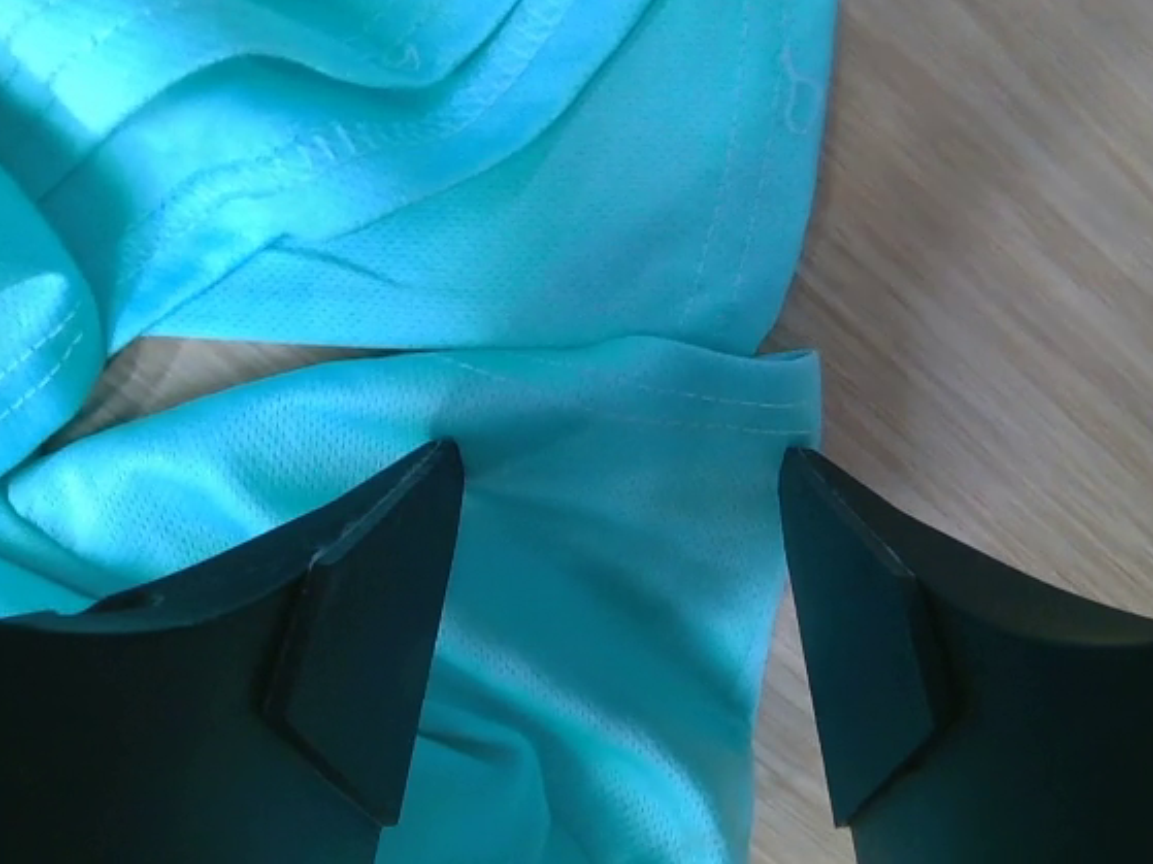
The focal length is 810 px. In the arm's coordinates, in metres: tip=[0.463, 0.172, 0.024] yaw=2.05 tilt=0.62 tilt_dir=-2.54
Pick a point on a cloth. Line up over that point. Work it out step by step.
Cloth: pixel (487, 122)
Going straight down, the gripper lands at: (614, 465)
Offset right in the image ~ -0.021 m
Offset up in the image ~ 0.060 m
Image right, in the arm's axes = (cos(yaw), sin(yaw)) = (cos(2.05), sin(2.05)) = (-0.461, 0.887)
Image up, in the arm's axes = (-sin(yaw), cos(yaw)) = (-0.887, -0.461)
Move = offset right * image right + offset up * image up = -0.021 * (-0.461, 0.887) + 0.060 * (-0.887, -0.461) = (-0.044, -0.046) m
New position = tip + move = (0.463, 0.172) + (-0.044, -0.046) = (0.419, 0.126) m
Distance to move = sqrt((-0.044)**2 + (-0.046)**2) = 0.064 m
Lined up already (within 0.02 m)? 0.064 >= 0.02, so no
